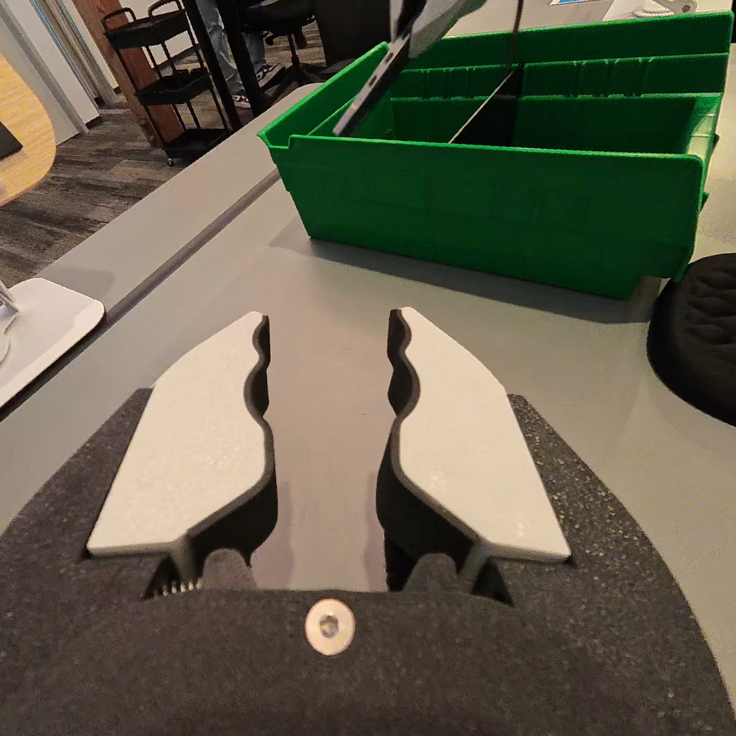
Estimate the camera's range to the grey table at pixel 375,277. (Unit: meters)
About 0.333 meters from the camera.
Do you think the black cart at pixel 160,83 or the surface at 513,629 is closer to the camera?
The surface at 513,629, by the look of it.
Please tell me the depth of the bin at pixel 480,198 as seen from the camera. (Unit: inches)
Looks like 10.2 inches.
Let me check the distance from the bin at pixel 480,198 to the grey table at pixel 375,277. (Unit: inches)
roughly 4.1 inches
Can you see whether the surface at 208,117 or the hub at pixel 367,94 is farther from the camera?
The surface at 208,117 is farther.
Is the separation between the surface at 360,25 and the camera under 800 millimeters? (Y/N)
N.
